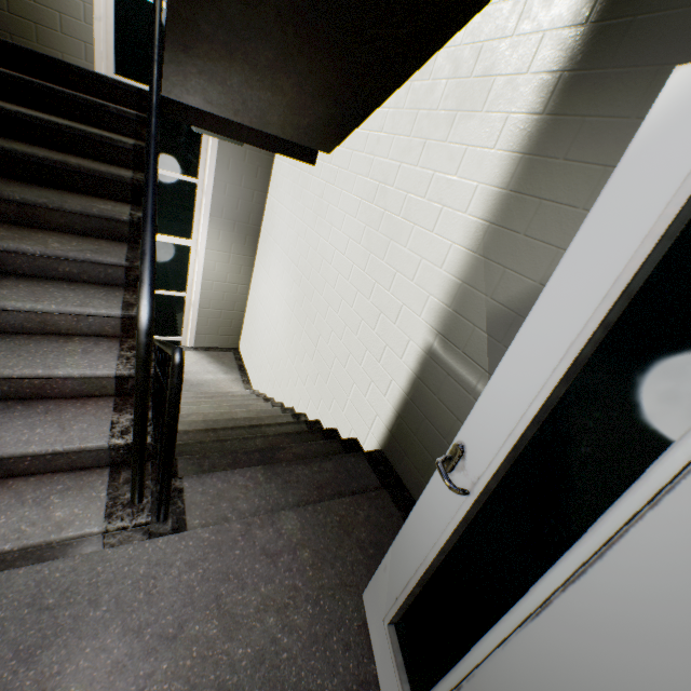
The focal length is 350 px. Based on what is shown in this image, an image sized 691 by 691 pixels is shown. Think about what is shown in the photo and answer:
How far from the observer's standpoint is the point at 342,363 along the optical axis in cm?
311

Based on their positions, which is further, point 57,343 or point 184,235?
point 184,235

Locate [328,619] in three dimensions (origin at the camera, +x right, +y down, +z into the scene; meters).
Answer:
(-0.07, 1.20, 1.51)

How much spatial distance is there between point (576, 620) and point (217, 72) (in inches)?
133

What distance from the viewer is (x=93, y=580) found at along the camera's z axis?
1383 mm

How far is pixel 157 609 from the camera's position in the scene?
136 centimetres

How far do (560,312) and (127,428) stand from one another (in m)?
1.81

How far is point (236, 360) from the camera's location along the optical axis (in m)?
6.07

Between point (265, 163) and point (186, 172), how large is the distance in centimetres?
109

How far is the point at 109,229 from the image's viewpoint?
7.02ft

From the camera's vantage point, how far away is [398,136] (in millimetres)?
2523

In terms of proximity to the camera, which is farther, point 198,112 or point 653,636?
point 198,112

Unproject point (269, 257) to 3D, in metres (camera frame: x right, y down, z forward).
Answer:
(-1.11, -1.29, 5.06)

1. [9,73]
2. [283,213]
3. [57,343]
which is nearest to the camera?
[57,343]

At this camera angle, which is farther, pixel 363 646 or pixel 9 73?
pixel 9 73

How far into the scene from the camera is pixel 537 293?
5.23 ft

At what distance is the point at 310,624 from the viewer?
1.47 m

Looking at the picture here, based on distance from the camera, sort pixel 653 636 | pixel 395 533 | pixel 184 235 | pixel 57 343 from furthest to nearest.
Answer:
1. pixel 184 235
2. pixel 395 533
3. pixel 57 343
4. pixel 653 636

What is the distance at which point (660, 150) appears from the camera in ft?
2.37

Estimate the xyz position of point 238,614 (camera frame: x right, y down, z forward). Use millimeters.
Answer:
(-444, 1113, 1428)

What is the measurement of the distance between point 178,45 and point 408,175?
1720mm

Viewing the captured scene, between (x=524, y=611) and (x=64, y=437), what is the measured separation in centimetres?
179

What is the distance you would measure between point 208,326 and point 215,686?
5329 mm
